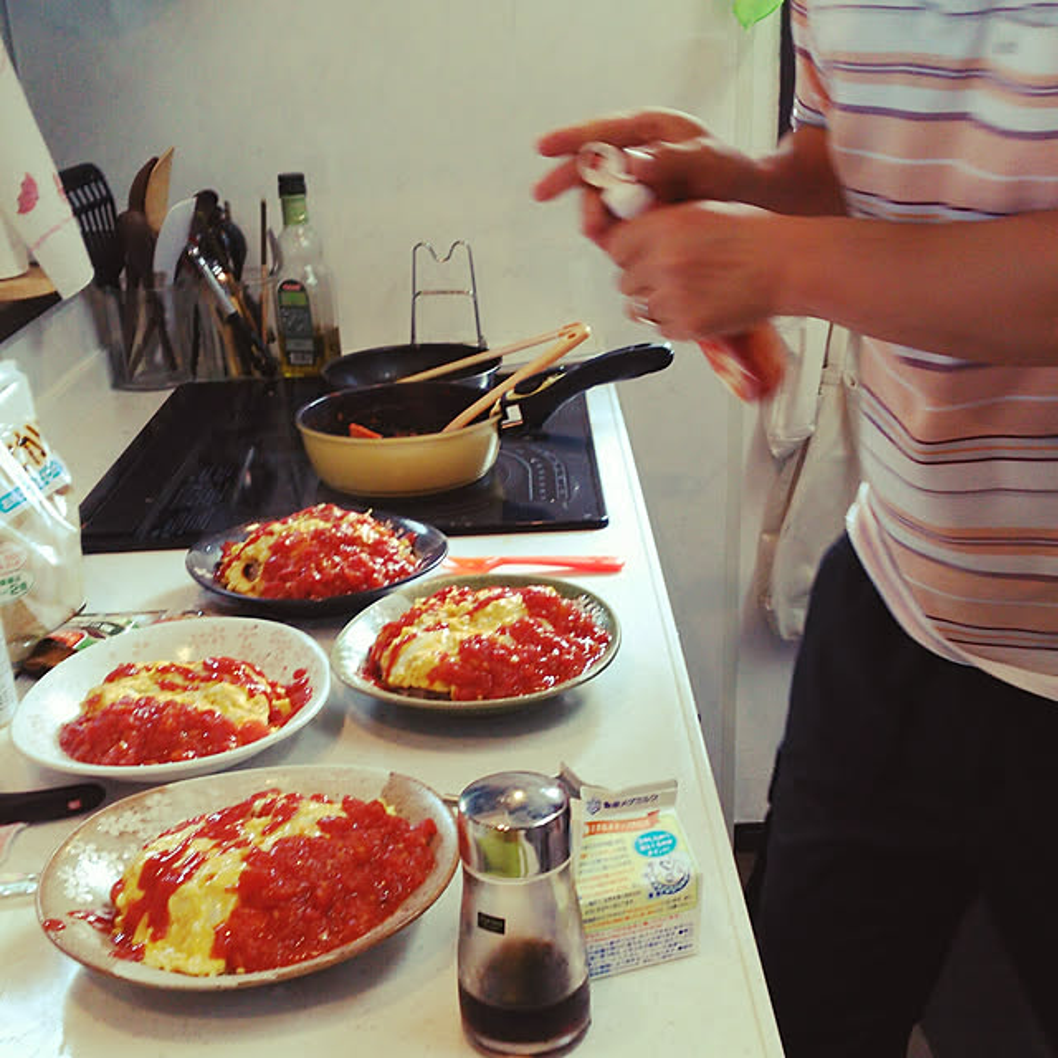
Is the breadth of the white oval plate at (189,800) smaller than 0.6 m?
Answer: Yes.
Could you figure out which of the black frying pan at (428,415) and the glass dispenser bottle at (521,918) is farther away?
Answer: black frying pan
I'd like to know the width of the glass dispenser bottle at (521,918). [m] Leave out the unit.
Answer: 0.058
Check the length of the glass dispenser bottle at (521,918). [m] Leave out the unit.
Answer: 0.142
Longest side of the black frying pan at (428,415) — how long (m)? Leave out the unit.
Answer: 0.333
